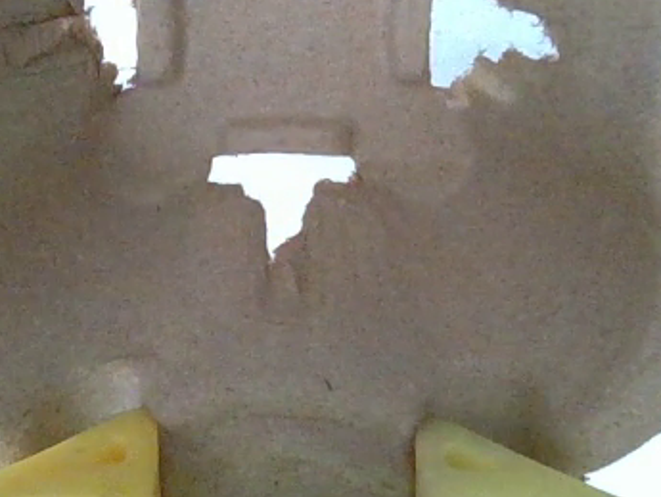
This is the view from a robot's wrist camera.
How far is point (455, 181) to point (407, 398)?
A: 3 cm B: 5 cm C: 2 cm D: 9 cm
A: 3 cm
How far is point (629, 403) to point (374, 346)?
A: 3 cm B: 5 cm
A: 3 cm
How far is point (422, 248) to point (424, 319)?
1 cm
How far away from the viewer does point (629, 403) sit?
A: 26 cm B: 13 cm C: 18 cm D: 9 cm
D: 9 cm
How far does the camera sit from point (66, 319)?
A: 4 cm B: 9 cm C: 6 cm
B: 9 cm
